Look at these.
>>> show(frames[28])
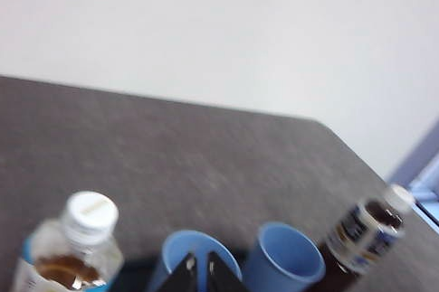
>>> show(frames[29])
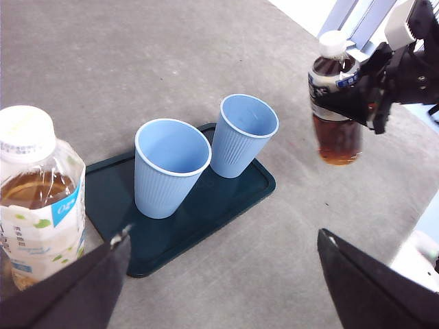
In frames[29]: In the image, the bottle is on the right.
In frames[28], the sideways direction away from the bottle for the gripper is left.
